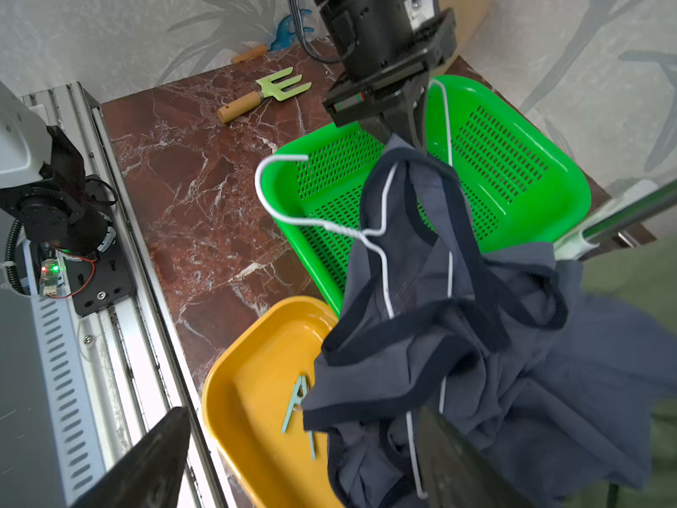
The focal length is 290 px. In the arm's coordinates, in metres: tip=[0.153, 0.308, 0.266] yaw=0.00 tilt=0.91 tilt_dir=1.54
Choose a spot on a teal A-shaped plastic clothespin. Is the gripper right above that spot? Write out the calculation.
Teal A-shaped plastic clothespin: at (292, 404)
Spot straight below the gripper: (291, 407)
Gap right in the picture ≈ 0.001 m
Gap up in the picture ≈ 0.003 m
Picture right, in the arm's axes = (cos(yaw), sin(yaw)) = (cos(0.00), sin(0.00)) = (1.000, 0.000)
Picture up, in the arm's axes = (-sin(yaw), cos(yaw)) = (0.000, 1.000)
Move = gap right * picture right + gap up * picture up = 0.001 * (1.000, 0.000) + 0.003 * (0.000, 1.000) = (0.001, 0.003) m
Goal = tip + move = (0.153, 0.308) + (0.001, 0.003) = (0.154, 0.311) m
Distance to move = sqrt(0.001^2 + 0.003^2) = 0.003 m
Lined up (within 0.02 m)? 0.003 < 0.02, so yes
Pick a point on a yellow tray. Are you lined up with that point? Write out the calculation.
Yellow tray: at (255, 373)
Spot straight below the gripper: (291, 407)
Gap right in the picture ≈ -0.043 m
Gap up in the picture ≈ 0.034 m
Picture right, in the arm's axes = (cos(yaw), sin(yaw)) = (cos(0.00), sin(0.00)) = (1.000, 0.000)
Picture up, in the arm's axes = (-sin(yaw), cos(yaw)) = (0.000, 1.000)
Move = gap right * picture right + gap up * picture up = -0.043 * (1.000, 0.000) + 0.034 * (0.000, 1.000) = (-0.043, 0.034) m
Goal = tip + move = (0.153, 0.308) + (-0.043, 0.034) = (0.110, 0.342) m
Distance to move = sqrt((-0.043)^2 + 0.034^2) = 0.055 m
Lined up (within 0.02 m)? 0.055 >= 0.02, so no
